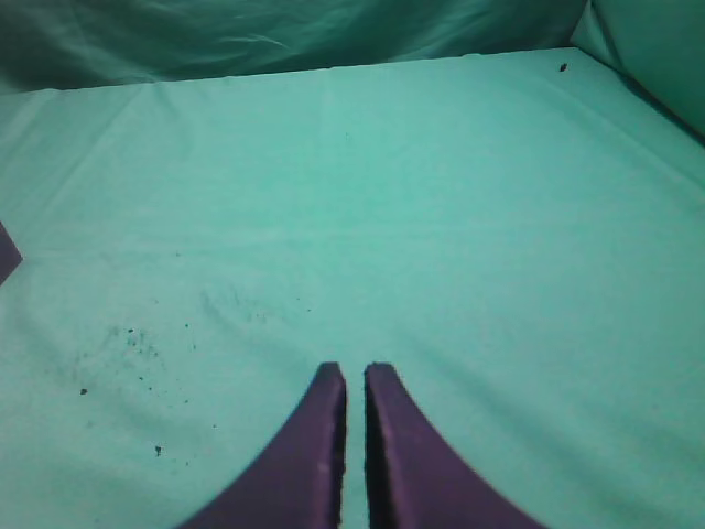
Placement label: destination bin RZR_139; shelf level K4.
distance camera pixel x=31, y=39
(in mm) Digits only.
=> 692
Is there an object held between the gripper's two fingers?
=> No, nothing is held there.
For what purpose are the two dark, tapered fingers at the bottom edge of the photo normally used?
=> They are normally used to grasp and hold objects.
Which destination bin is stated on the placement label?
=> The stated destination bin is RZR_139.
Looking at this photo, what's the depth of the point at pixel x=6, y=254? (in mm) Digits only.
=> 386
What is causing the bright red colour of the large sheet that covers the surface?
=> The sheet is green, not red.
